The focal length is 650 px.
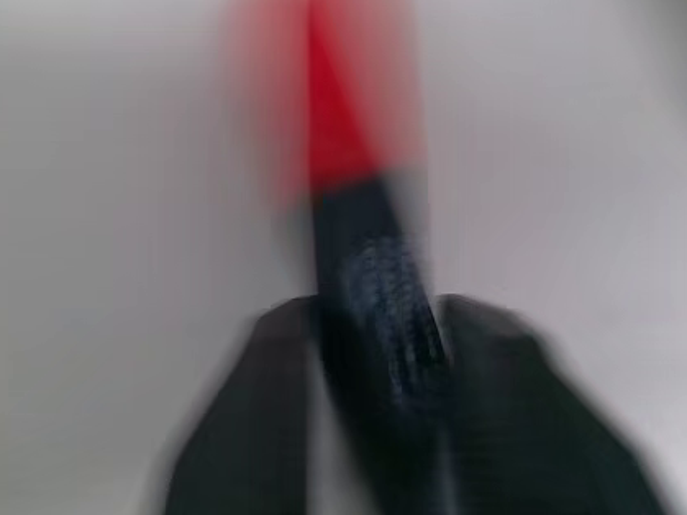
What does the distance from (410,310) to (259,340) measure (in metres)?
0.02

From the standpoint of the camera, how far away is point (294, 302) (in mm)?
93

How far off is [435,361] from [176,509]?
1.57 inches

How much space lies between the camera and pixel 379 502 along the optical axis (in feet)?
0.28

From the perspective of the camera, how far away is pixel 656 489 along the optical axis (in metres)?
0.07

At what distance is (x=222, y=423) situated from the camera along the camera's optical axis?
7.0cm

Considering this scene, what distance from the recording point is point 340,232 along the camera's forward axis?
9.3cm

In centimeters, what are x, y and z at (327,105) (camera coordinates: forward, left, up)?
(9.6, 0.2, 2.2)

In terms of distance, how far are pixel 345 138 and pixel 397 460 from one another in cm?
4.6

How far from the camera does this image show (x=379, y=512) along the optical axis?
0.09m

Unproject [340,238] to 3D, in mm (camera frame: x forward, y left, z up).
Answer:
(92, 1, 3)

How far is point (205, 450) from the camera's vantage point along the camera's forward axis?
0.07 m

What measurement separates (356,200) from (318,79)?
0.064 ft

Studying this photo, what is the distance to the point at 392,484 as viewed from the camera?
8.5 centimetres

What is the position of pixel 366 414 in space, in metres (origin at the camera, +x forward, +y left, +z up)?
(0.087, -0.003, -0.021)

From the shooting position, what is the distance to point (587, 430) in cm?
7.2

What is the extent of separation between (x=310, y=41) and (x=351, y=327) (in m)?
0.04
